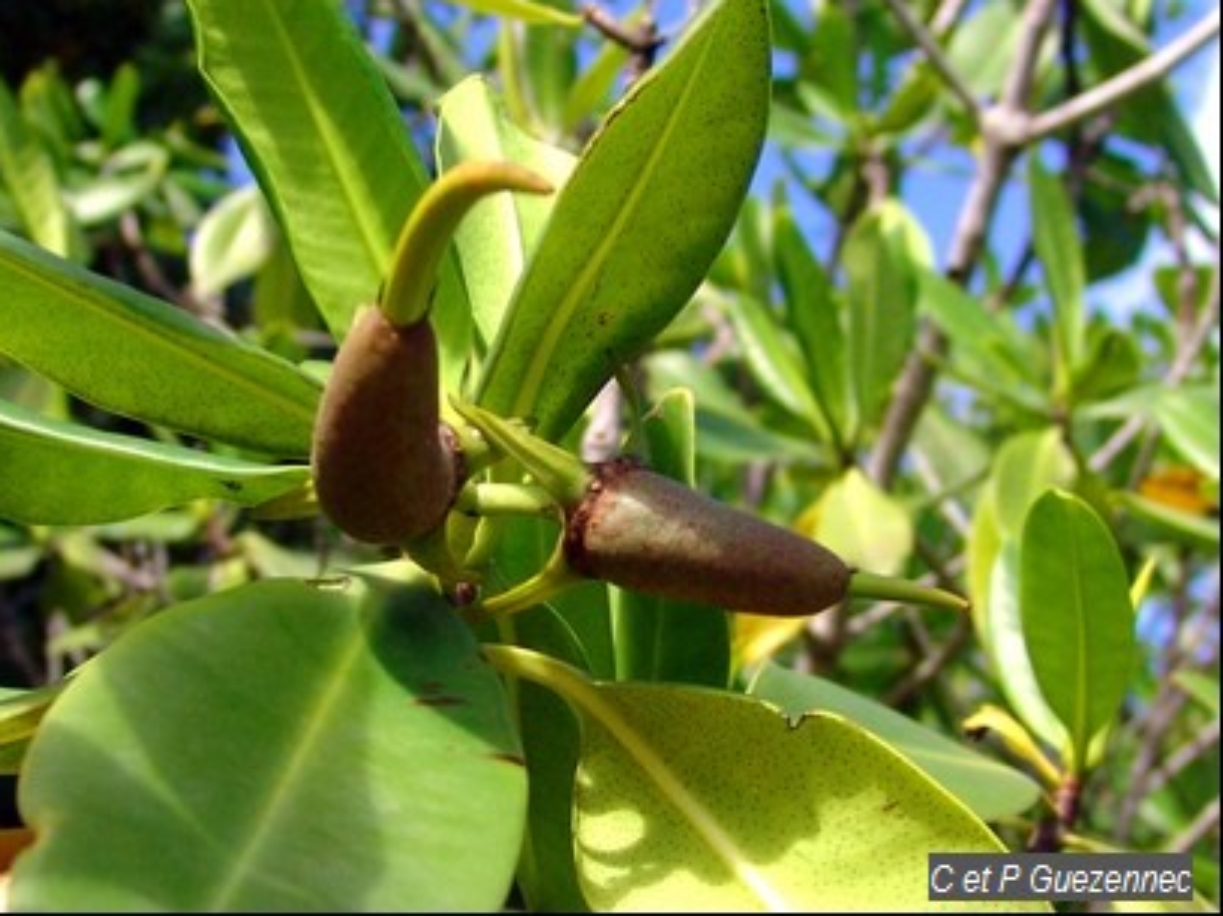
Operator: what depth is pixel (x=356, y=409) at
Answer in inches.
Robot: Roughly 10 in.
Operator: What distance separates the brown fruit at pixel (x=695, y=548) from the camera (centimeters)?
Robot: Roughly 27 cm.
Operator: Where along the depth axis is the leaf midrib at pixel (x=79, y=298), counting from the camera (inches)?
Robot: Roughly 11 in.
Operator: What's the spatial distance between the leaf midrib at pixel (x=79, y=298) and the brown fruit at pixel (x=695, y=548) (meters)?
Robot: Roughly 0.07 m.
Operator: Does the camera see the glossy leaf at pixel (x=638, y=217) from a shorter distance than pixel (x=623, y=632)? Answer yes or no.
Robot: Yes.
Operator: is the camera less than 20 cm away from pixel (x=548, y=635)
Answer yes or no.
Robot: No.
